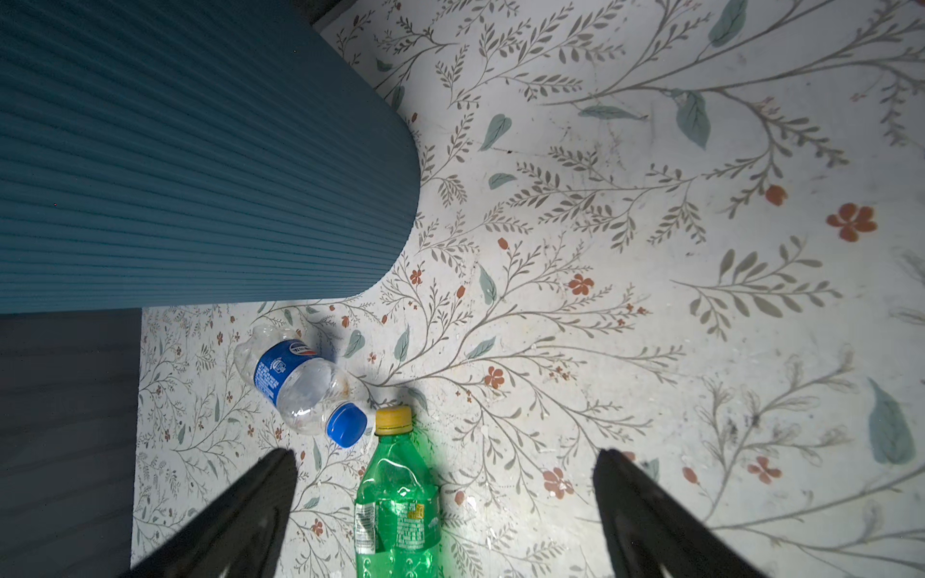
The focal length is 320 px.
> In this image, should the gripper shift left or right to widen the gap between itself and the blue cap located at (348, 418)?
right
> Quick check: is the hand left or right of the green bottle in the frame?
right
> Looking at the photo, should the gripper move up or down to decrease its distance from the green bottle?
down
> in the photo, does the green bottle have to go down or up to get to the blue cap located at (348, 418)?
up
